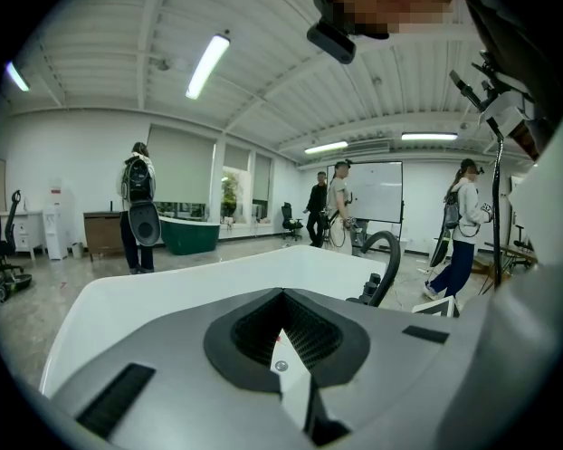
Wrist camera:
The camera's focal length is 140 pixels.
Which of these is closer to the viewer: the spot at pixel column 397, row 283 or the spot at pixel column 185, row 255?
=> The spot at pixel column 397, row 283
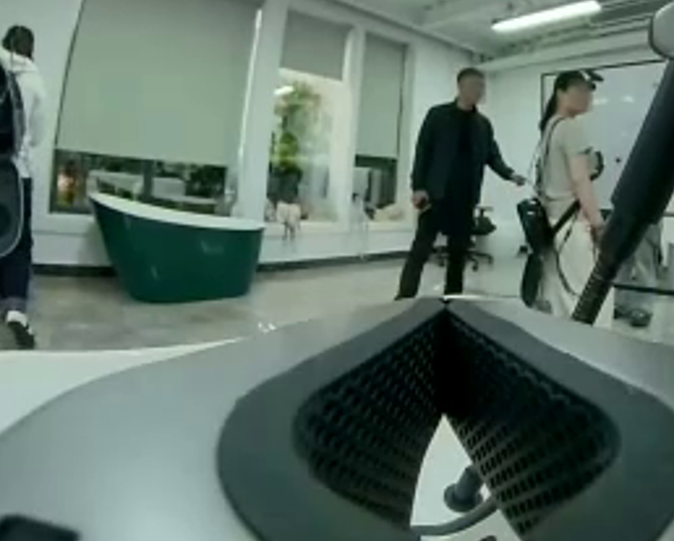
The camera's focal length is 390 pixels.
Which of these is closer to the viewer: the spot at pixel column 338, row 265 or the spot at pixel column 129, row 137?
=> The spot at pixel column 129, row 137
